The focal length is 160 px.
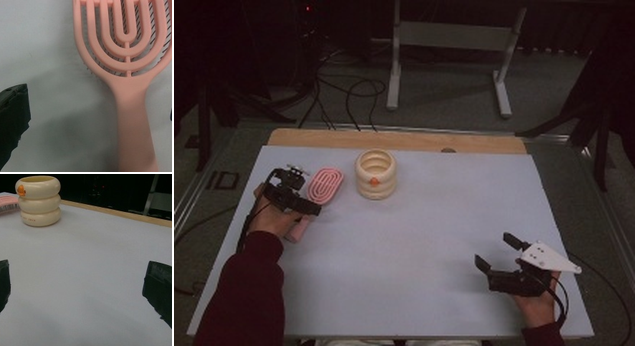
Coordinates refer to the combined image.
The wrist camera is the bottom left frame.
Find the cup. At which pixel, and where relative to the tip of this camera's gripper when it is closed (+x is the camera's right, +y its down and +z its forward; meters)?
[38, 201], offset (-0.093, -0.132, 0.211)

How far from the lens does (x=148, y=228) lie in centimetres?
38.3

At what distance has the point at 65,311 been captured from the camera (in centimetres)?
18.6

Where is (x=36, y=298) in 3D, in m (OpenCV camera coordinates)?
(-0.065, 0.050, 0.197)

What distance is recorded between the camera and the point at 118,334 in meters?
0.17

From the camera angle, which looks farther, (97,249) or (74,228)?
(74,228)

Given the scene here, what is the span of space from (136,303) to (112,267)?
0.231 ft

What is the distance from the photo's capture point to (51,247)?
0.29 metres

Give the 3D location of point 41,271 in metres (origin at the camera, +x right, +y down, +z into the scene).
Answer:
(-0.069, 0.019, 0.237)

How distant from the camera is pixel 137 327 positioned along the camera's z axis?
18.0cm

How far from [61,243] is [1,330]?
19.1 centimetres

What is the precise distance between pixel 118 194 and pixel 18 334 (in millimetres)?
1925

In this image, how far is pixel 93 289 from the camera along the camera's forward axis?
219 millimetres

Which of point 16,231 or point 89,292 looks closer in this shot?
point 89,292

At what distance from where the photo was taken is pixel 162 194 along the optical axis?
60.60 inches

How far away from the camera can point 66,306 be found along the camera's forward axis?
19.2cm

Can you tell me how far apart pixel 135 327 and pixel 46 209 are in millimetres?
282

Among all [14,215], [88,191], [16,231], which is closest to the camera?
[16,231]
